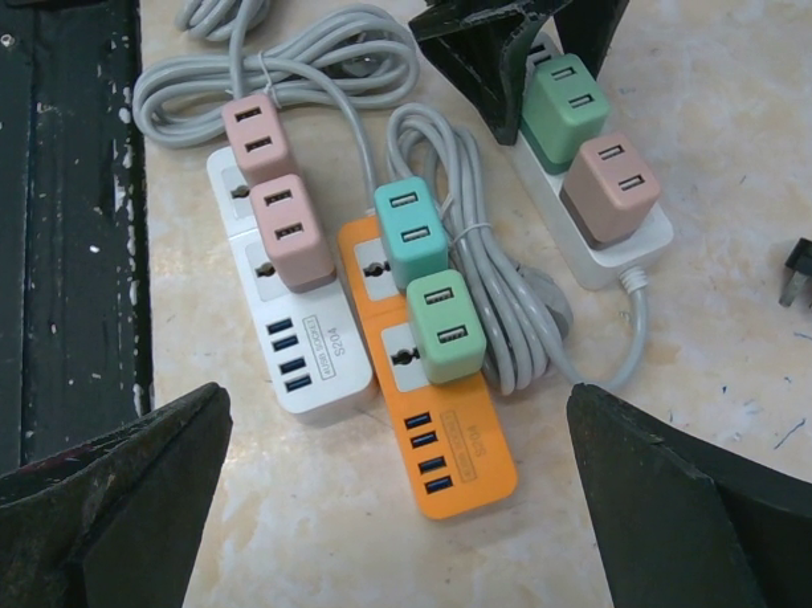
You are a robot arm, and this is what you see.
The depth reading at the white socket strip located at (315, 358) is 28.4 cm.
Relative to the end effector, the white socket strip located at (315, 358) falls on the left.
